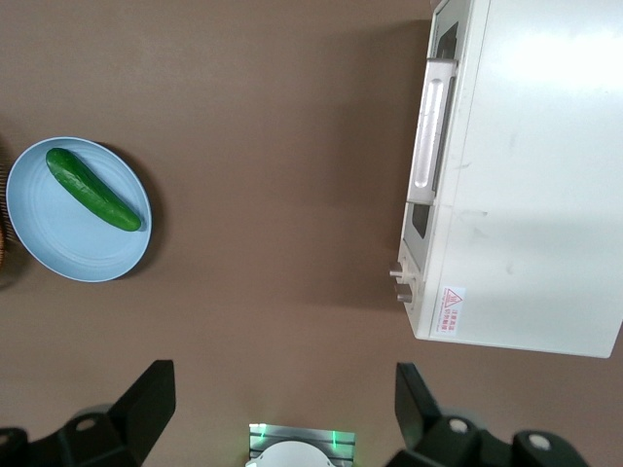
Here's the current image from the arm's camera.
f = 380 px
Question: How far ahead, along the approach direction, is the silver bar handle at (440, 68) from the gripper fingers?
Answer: Looks like 0.201 m.

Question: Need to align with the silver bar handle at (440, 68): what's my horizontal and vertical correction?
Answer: 0.119 m right and 0.176 m up.

